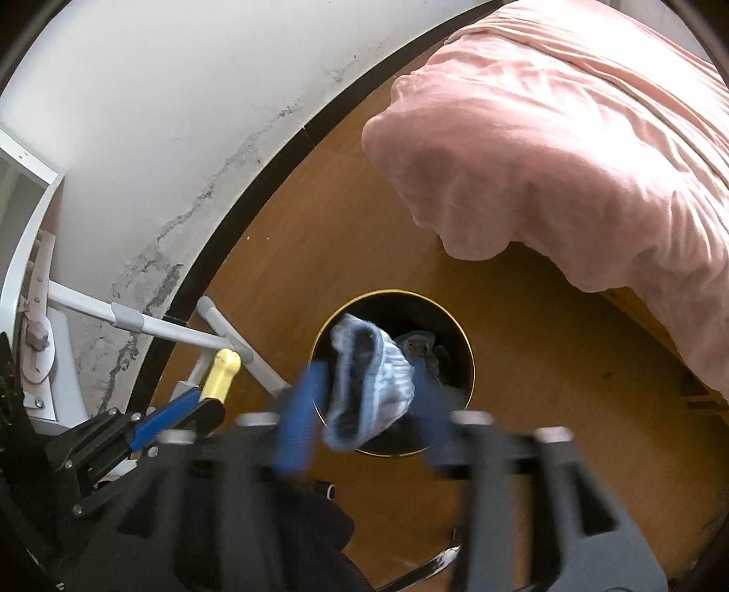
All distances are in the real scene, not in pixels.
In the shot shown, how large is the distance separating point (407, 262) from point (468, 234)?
0.327 metres

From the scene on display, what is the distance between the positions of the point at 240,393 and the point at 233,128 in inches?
30.19

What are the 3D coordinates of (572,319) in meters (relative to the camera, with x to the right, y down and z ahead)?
(0.480, 0.048, 0.521)

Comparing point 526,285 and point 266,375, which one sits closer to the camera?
point 526,285

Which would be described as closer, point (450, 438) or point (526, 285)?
point (450, 438)

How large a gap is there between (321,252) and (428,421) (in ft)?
2.324

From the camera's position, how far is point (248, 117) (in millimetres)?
657

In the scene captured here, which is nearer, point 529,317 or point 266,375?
point 529,317

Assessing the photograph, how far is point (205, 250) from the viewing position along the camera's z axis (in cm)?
77.9

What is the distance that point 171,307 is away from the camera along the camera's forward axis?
75.8 centimetres

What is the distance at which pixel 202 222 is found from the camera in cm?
73.2

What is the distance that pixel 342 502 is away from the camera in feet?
1.788

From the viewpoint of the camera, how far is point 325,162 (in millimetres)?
864

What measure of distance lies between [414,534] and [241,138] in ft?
3.845

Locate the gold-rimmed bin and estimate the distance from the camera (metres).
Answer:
(469, 364), 0.342 metres

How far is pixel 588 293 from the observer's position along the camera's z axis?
0.519 metres

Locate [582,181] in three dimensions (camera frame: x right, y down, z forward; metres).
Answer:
(0.206, -0.112, 0.190)

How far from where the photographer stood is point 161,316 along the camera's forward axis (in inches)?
29.46
